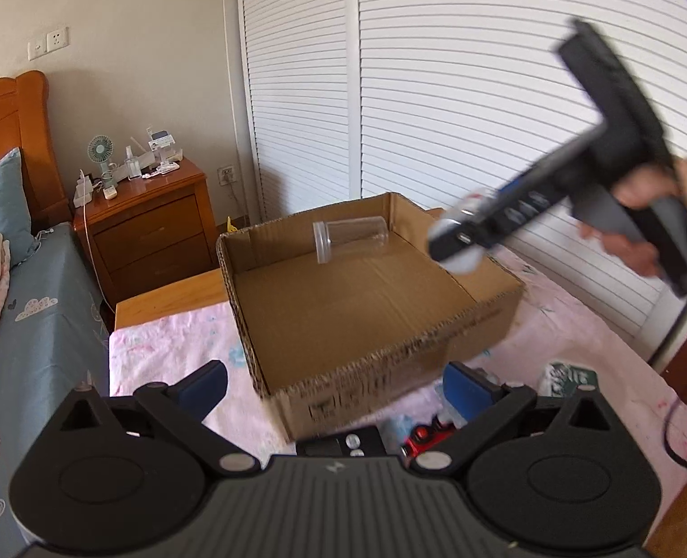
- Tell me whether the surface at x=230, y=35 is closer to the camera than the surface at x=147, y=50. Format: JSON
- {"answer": false}
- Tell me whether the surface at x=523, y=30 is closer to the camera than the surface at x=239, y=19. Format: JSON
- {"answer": true}
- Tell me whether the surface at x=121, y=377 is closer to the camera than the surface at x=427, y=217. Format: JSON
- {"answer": true}
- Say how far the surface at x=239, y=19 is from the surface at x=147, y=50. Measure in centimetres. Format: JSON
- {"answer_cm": 40.5}
